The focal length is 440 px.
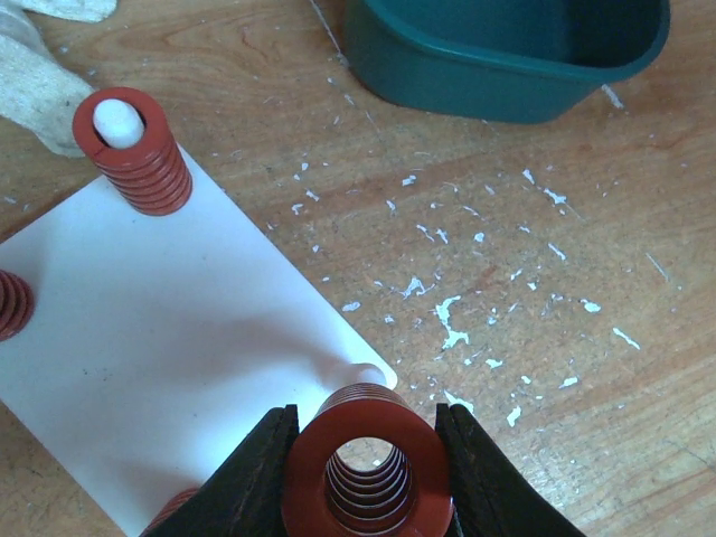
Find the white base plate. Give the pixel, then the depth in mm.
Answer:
(168,369), 182 mm

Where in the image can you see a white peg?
(365,376)

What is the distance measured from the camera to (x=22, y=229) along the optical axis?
182mm

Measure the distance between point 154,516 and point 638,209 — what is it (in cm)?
29.9

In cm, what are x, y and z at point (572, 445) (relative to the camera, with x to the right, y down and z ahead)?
(10.7, 8.9, 22.5)

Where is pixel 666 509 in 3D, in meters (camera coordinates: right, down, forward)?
(0.159, 0.124, 0.227)

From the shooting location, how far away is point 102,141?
146mm

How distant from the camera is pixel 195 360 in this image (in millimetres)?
185

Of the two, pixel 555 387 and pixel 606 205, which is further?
pixel 606 205

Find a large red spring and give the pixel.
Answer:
(368, 461)

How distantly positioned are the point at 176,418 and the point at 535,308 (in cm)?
18.5

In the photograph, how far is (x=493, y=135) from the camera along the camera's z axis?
10.03 inches

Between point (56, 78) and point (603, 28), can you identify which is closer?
point (56, 78)

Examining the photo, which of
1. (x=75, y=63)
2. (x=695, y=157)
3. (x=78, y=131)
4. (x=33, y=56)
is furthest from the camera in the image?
(x=695, y=157)

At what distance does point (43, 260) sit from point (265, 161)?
0.11 meters

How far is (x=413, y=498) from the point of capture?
0.278 feet

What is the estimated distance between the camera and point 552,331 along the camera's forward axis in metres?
0.24

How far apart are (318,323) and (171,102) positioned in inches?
5.38

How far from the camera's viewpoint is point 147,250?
0.19 m

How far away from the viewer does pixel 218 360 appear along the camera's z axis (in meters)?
0.19
